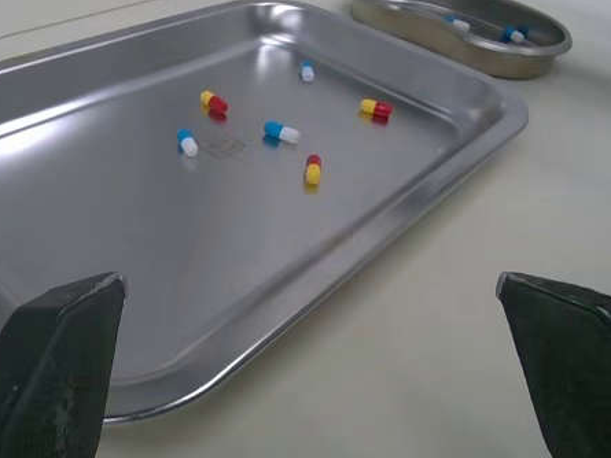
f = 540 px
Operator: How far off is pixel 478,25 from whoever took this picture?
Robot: Approx. 466 millimetres
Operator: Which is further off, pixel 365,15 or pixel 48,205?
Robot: Pixel 365,15
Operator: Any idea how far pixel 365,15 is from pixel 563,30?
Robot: Approx. 144 millimetres
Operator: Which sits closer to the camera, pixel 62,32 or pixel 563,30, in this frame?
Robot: Pixel 62,32
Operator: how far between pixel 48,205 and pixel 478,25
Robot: Approx. 387 millimetres
